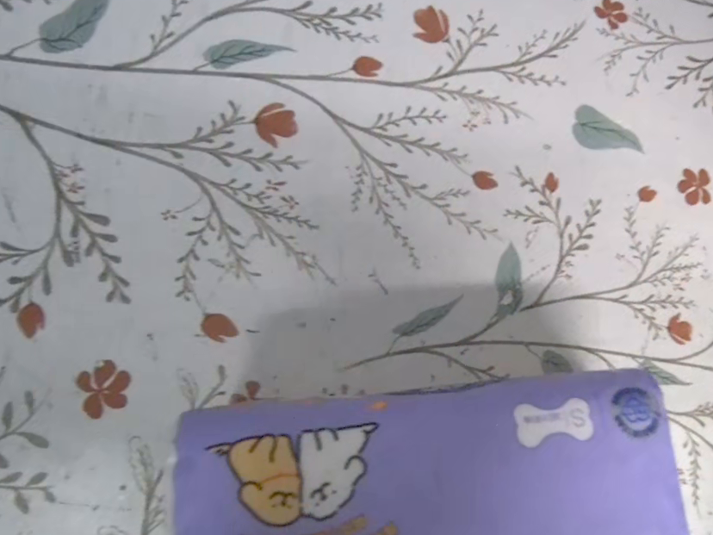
Report the depth difference of point (x=399, y=384) with respect to point (x=471, y=477). Report lengths in mm. Answer in JSON.
=> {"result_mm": 67}
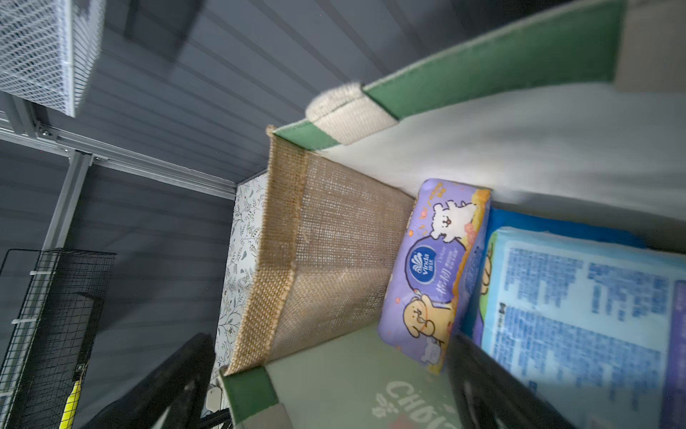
Report the depth difference of point (x=135, y=187) with respect to point (x=345, y=243). Report lengths in mm. Answer in JSON.
=> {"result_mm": 464}
